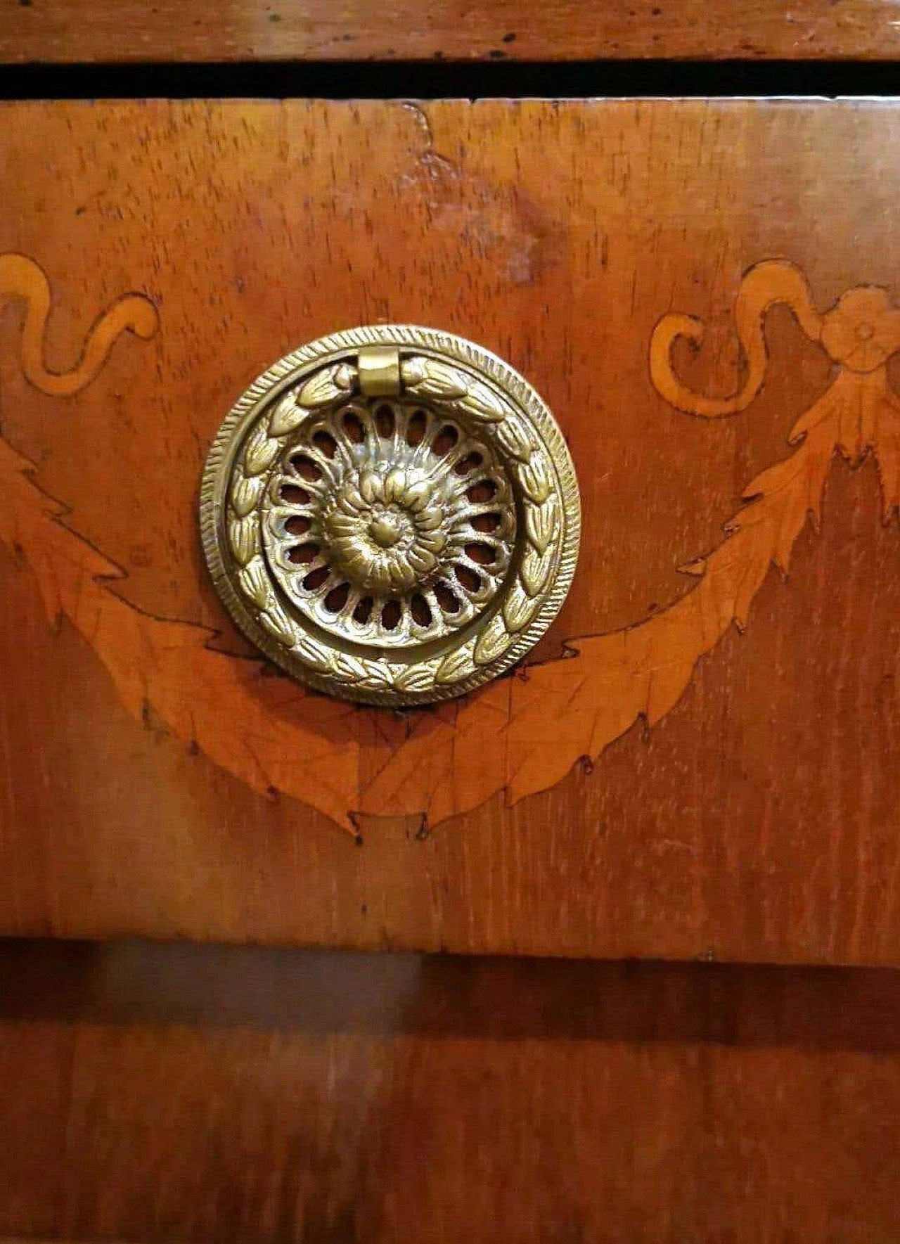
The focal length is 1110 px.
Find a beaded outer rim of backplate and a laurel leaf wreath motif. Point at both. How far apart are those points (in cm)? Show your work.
Beaded outer rim of backplate: pixel (439, 388), depth ≈ 17.0 cm
Laurel leaf wreath motif: pixel (453, 402), depth ≈ 17.1 cm
Gap in the image plane ≈ 0.3 cm
Depth gap = 17.1 - 17.0 = 0.1 cm
Total distance = √(gap in the image plane² + depth gap²) = √(0.3² + 0.1²) = 0.3 cm
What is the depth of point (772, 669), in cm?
17.7
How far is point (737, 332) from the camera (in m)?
0.170
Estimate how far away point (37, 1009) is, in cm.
21.5
